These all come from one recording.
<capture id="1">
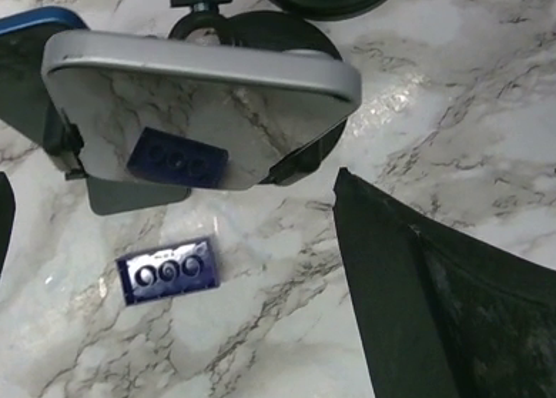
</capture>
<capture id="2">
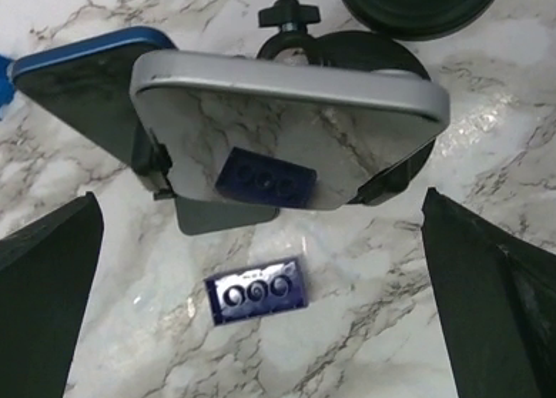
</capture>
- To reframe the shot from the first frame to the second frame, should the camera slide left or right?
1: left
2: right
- 1: left
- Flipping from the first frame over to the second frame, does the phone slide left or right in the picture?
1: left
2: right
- 2: right
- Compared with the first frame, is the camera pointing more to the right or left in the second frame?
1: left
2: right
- 1: left
